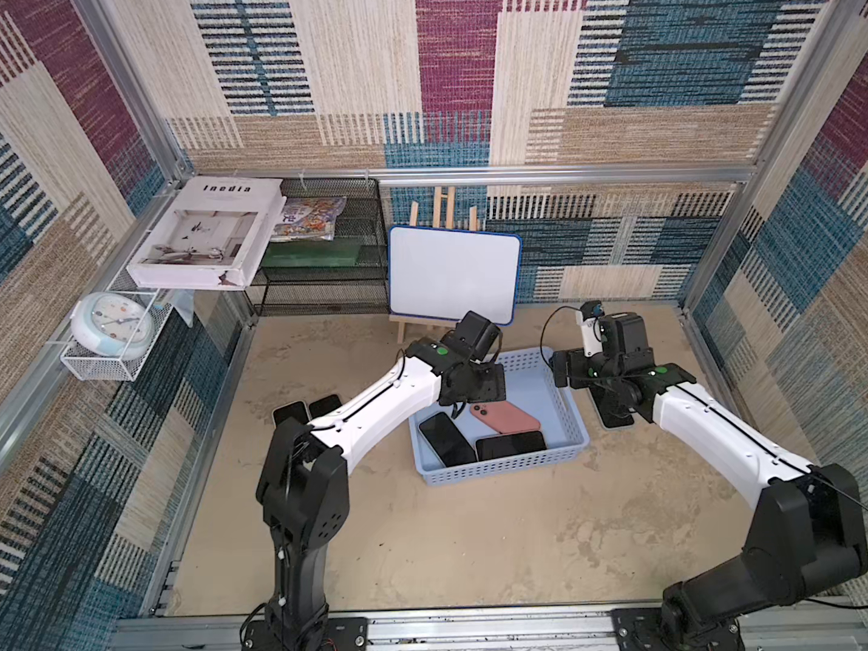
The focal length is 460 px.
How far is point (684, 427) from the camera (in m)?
0.571
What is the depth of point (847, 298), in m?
0.765
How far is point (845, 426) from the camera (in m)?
0.781
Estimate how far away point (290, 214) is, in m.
0.872
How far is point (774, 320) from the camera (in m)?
0.948
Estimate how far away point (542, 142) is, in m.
0.927
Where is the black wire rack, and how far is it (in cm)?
(344, 273), 117.1 cm
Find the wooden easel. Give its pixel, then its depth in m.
(403, 321), 1.105 m
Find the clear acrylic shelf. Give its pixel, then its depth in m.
(109, 369), 0.673 m
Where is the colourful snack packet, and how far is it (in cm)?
(307, 217), 86.4 cm
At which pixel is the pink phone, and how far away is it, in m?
(504, 417), 1.003 m
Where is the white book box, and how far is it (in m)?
(216, 231), 0.767 m
